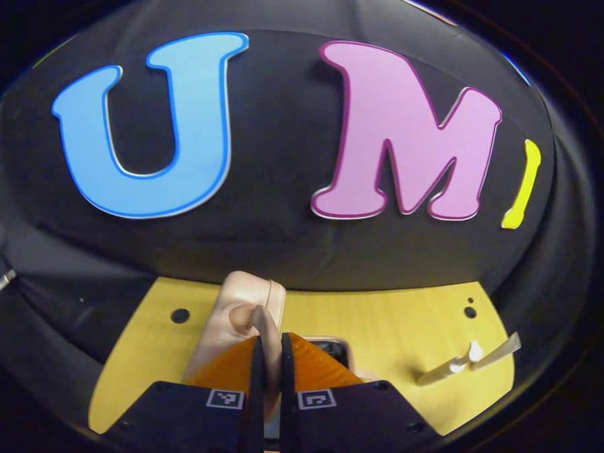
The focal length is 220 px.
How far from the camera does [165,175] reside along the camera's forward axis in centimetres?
26.9

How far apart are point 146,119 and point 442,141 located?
0.461 metres

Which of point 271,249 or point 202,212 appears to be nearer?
point 202,212

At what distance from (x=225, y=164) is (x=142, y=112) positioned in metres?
0.164

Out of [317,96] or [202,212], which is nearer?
[317,96]

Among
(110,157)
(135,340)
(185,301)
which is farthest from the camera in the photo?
(185,301)

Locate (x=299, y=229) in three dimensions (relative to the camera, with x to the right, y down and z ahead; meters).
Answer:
(-0.004, 0.007, 0.378)

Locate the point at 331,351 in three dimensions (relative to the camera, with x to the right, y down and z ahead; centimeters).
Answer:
(6.8, 28.0, 36.0)

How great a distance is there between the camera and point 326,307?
0.524 m

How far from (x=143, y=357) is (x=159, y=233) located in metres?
0.350

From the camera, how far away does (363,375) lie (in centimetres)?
35.0

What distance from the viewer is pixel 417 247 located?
424mm

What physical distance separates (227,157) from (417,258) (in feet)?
1.502

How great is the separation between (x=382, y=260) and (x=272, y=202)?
0.279 m

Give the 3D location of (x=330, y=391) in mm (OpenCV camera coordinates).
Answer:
(14, 71, 59)

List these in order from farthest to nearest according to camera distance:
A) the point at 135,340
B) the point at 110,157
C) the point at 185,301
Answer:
the point at 185,301
the point at 135,340
the point at 110,157

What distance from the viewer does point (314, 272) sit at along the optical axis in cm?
47.4

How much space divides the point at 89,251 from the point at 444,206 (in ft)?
2.861

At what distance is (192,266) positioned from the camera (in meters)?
0.459

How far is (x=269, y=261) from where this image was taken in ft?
1.446

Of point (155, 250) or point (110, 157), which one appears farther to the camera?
point (155, 250)

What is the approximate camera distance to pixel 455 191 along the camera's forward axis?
339mm

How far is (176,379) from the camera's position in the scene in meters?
0.288
